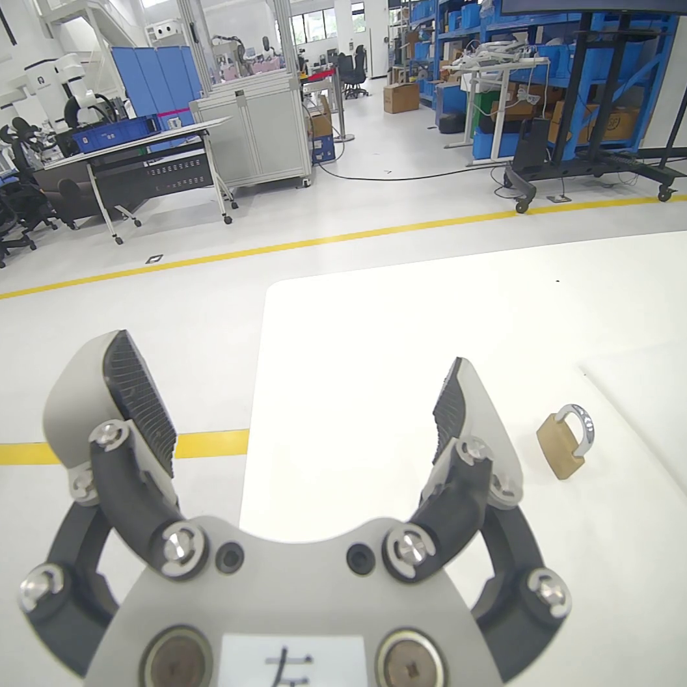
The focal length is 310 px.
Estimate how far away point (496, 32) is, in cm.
323.9
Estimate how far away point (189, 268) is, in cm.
215.4
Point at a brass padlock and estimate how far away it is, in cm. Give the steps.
Pixel: (563, 454)
Endpoints: (552, 413), (583, 462)
Span in pixels = sqrt((583 - 552)^2 + (462 - 413)^2) = 58 px
Actual span: about 4.2 cm
Distance from the camera = focal length * actual span / span in pixels = 310 * 4.2 / 58 = 22.4 cm
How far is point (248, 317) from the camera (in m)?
1.651
